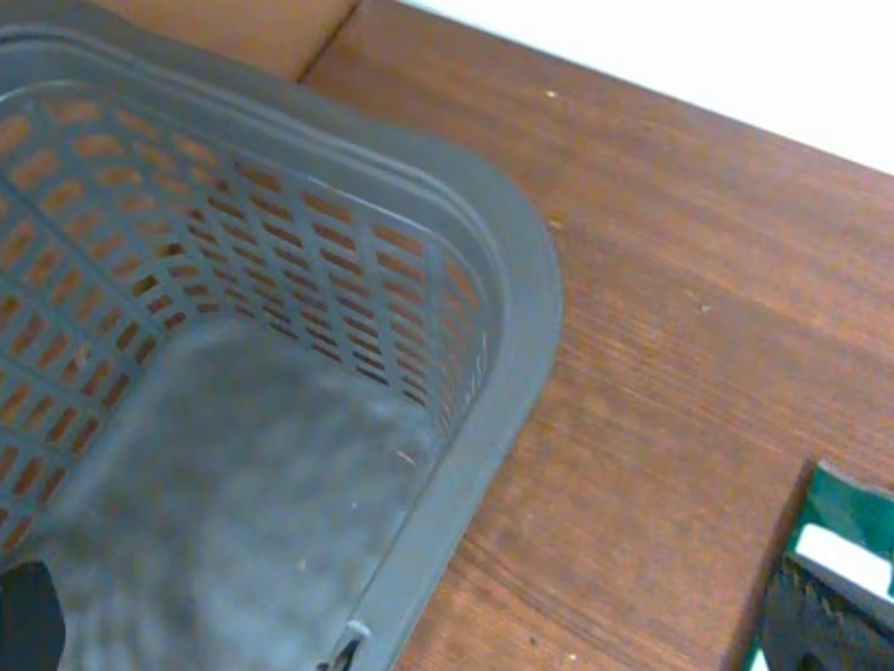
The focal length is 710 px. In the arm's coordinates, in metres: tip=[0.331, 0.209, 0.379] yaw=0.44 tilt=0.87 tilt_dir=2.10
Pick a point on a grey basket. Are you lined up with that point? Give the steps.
Grey basket: at (523, 280)
Spot straight below the gripper: (478, 639)
Gap right in the picture ≈ 0.024 m
Gap up in the picture ≈ 0.099 m
Picture right, in the arm's axes = (cos(yaw), sin(yaw)) = (cos(0.44), sin(0.44)) = (0.905, 0.426)
Picture up, in the arm's axes = (-sin(yaw), cos(yaw)) = (-0.426, 0.905)
Move = gap right × picture right + gap up × picture up = 0.024 × (0.905, 0.426) + 0.099 × (-0.426, 0.905) = (-0.020, 0.100) m
Goal = tip + move = (0.331, 0.209) + (-0.020, 0.100) = (0.311, 0.309) m
Length of the move = √((-0.020)² + 0.100²) = 0.102 m
Lined up (within 0.02 m)? 0.102 ≥ 0.02, so no
